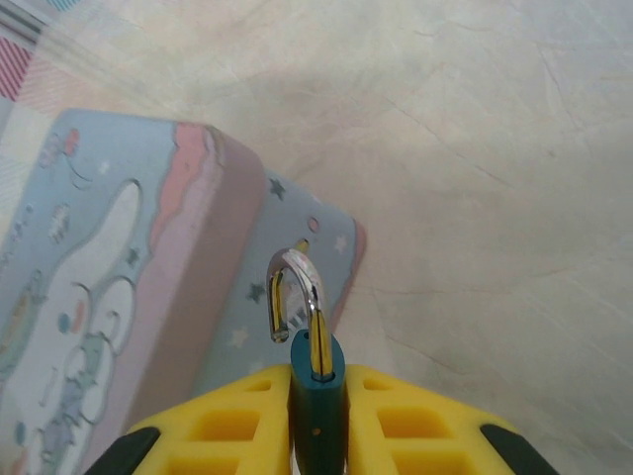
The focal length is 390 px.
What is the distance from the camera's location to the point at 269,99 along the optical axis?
20.7cm

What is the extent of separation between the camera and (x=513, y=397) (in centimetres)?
10.7

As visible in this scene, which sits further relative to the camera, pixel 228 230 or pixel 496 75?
pixel 496 75

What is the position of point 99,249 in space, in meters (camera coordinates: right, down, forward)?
(-0.062, 0.003, 0.112)

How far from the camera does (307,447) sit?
3.12 inches

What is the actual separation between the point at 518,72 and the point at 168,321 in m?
0.13

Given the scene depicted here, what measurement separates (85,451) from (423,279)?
0.11 meters

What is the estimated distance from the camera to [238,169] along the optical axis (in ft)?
0.31

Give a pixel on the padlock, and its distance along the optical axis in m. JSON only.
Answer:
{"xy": [316, 396], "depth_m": 0.074}

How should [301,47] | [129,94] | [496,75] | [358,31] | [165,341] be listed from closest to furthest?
[165,341], [496,75], [358,31], [301,47], [129,94]

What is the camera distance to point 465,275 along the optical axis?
124 mm

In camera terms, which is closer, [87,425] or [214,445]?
[214,445]

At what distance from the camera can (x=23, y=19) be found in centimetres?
59.2

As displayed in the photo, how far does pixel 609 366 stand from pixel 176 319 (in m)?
0.11

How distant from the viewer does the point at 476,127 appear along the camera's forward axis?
135 mm

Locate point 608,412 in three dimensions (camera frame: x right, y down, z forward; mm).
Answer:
(73, 43, 95)

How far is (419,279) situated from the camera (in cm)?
13.2

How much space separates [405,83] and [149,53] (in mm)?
250
